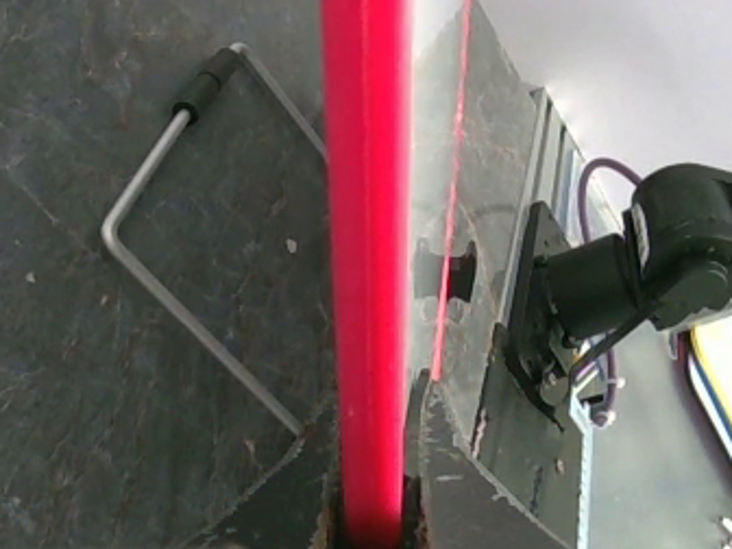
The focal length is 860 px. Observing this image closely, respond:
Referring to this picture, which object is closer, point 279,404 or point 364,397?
point 364,397

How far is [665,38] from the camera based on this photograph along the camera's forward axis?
790mm

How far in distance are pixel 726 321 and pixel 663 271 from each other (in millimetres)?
666

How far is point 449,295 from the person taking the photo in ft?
1.578

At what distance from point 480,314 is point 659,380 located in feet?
1.227

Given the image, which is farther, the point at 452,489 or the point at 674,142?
the point at 674,142

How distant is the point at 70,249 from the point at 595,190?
0.687 metres

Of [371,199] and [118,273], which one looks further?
[118,273]

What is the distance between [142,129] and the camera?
12.26 inches

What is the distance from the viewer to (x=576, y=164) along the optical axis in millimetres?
842

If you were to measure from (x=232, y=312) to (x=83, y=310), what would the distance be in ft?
0.225

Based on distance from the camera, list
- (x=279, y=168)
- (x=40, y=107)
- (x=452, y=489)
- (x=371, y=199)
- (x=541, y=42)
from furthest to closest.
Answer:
1. (x=541, y=42)
2. (x=279, y=168)
3. (x=40, y=107)
4. (x=452, y=489)
5. (x=371, y=199)

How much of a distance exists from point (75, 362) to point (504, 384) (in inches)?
12.03

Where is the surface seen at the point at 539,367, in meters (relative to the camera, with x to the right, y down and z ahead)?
(0.109, 0.059, 0.536)

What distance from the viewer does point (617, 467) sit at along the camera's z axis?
2.028ft

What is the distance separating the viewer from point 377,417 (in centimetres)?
8.0

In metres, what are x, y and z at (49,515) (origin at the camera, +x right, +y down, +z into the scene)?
(-0.083, 0.063, 0.225)

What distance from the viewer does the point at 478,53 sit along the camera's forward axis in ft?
2.284

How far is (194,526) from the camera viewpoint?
265mm

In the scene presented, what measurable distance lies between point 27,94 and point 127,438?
11.2cm

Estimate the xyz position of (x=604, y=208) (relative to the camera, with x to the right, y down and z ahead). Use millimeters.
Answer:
(243, -67, 864)

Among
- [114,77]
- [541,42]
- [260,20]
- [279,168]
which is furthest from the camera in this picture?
[541,42]

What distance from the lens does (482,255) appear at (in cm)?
54.6
